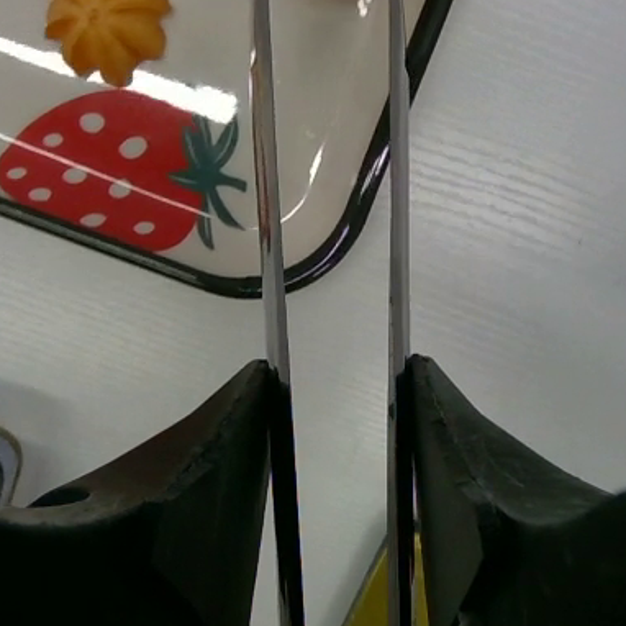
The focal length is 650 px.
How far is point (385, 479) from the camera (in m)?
0.268
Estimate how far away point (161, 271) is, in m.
0.230
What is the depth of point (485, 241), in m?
0.250
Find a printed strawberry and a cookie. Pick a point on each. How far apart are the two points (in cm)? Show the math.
Printed strawberry: at (120, 164), depth ≈ 23.3 cm
Cookie: at (105, 13), depth ≈ 22.1 cm
Difference in the image plane ≈ 5.0 cm
Depth difference = 23.3 - 22.1 = 1.2 cm
Distance = √(difference in the image plane² + depth difference²) = √(5.0² + 1.2²) = 5.1 cm
